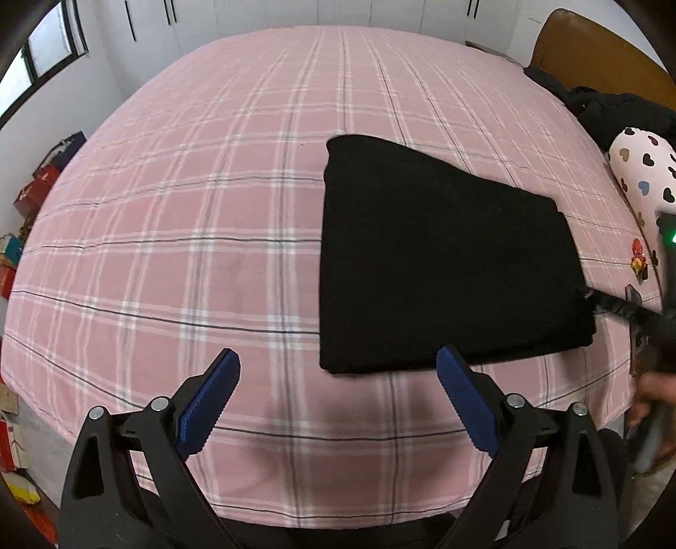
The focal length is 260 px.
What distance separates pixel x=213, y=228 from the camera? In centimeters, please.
About 22.6 cm

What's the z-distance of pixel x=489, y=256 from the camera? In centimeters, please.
About 21.9 cm

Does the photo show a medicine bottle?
No

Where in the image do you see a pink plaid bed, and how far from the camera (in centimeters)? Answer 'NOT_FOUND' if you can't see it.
x=190, y=203, 23.9 cm

